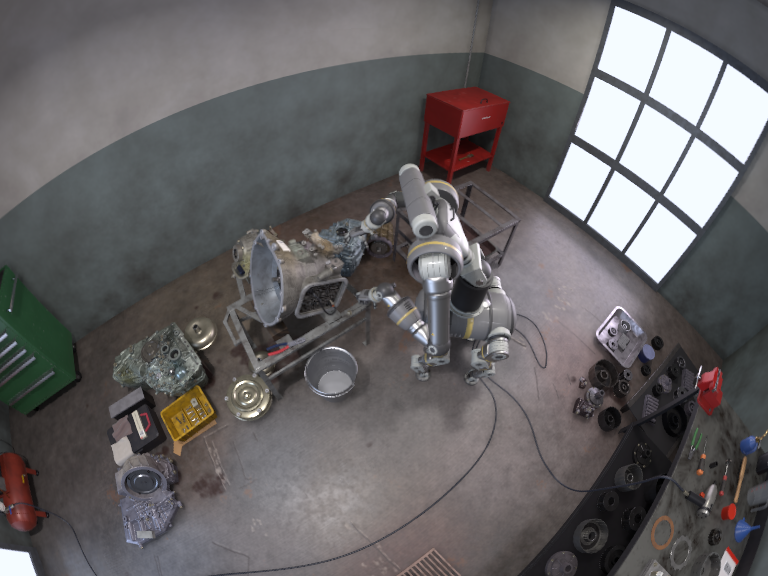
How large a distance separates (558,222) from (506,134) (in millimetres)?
1106

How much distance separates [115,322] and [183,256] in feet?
2.674

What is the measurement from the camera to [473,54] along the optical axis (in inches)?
106.16

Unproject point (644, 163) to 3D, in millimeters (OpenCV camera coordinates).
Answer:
(2235, -1068, 2084)

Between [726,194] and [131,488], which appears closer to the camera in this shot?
[131,488]

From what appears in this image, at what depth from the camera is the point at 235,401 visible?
1688 millimetres

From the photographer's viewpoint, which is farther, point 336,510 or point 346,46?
point 346,46

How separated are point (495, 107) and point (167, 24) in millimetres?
2752

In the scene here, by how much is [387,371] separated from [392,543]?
1.021 m

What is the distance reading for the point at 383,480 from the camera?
157.3cm

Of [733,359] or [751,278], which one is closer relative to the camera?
[751,278]

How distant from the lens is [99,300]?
1.892 metres

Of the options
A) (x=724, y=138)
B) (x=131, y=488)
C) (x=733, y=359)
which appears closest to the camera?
(x=131, y=488)

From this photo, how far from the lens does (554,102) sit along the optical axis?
2505 millimetres

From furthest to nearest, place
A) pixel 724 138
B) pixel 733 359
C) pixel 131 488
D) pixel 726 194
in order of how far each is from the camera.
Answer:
pixel 733 359 > pixel 726 194 > pixel 724 138 > pixel 131 488

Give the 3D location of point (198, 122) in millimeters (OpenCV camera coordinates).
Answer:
(-1175, -1048, 1690)

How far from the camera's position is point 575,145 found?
2.572 m

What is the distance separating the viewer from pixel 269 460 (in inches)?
62.81

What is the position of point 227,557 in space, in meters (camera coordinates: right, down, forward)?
(-0.835, 1.438, 1.214)

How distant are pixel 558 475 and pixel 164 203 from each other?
308.0 cm

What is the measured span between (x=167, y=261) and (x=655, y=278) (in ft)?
14.157

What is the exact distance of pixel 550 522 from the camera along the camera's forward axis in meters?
1.390

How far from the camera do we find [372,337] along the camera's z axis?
2.121 metres
